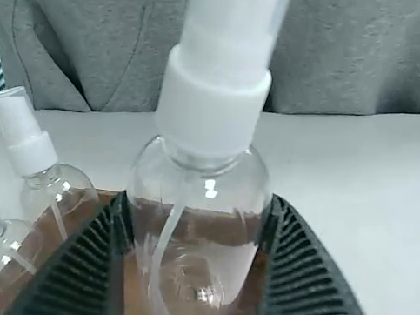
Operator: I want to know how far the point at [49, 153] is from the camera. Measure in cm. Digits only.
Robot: 20.7
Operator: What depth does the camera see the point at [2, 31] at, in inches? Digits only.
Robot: 15.6
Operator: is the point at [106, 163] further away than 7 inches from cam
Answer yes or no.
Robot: Yes.
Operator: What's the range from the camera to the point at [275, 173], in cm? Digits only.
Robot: 33.7
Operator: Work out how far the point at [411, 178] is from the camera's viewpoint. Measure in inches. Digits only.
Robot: 12.4
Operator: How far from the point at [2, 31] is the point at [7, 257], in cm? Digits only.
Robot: 29.4
